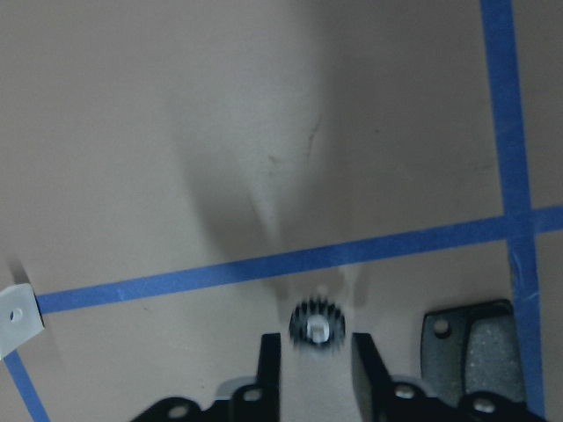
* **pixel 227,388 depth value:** 19.5 cm
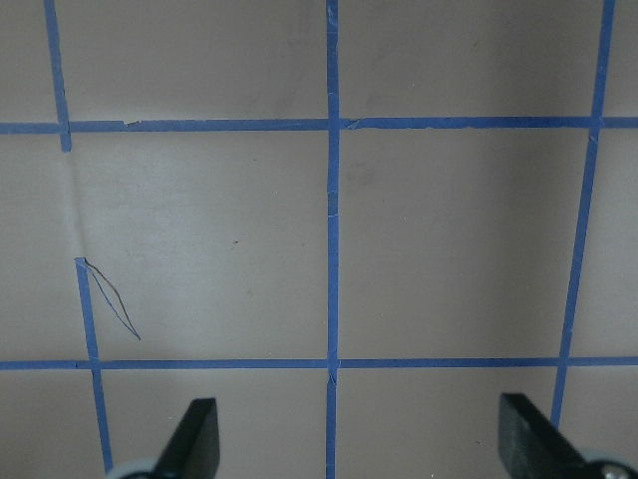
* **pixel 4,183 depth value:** 43.6 cm
